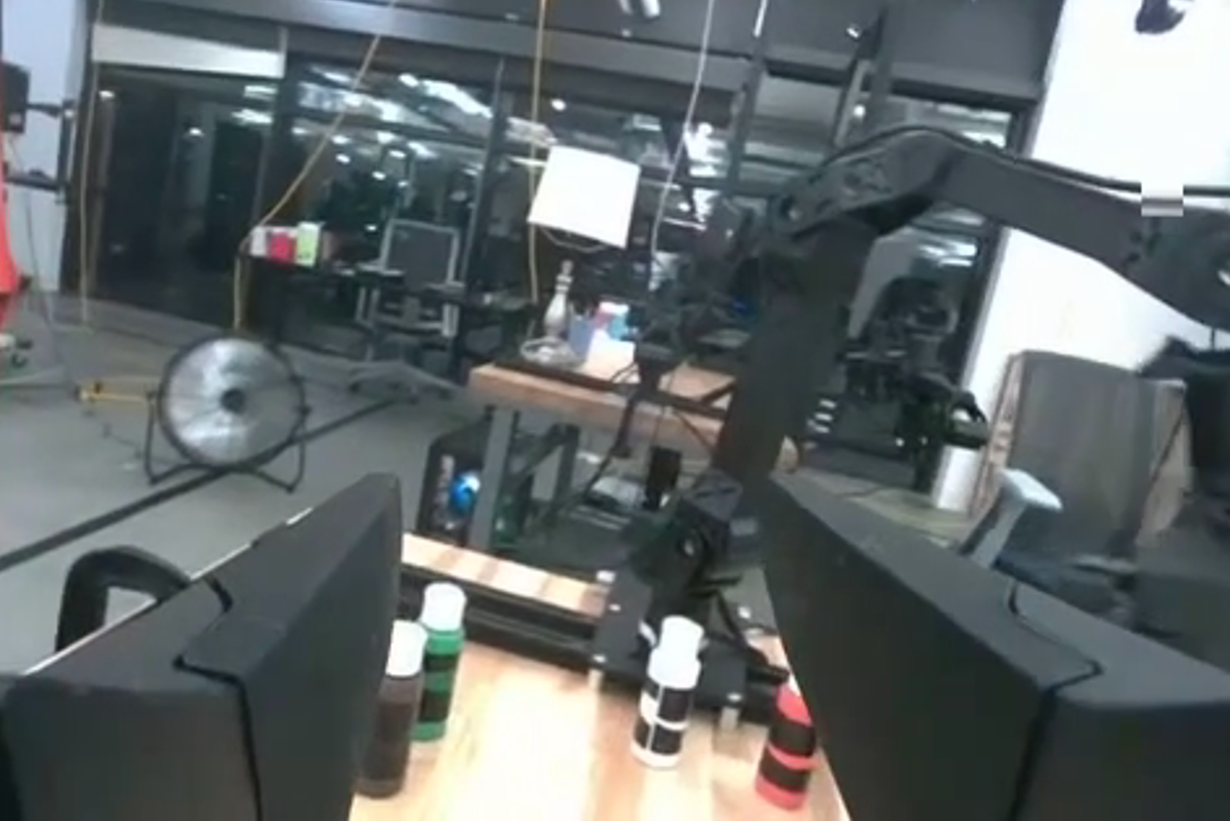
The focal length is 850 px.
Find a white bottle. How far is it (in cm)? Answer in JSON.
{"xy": [676, 660], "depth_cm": 57.0}
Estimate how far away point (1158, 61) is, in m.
3.849
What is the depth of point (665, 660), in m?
0.573
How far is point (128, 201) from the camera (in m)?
5.168
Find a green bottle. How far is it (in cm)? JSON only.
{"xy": [444, 598], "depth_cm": 56.1}
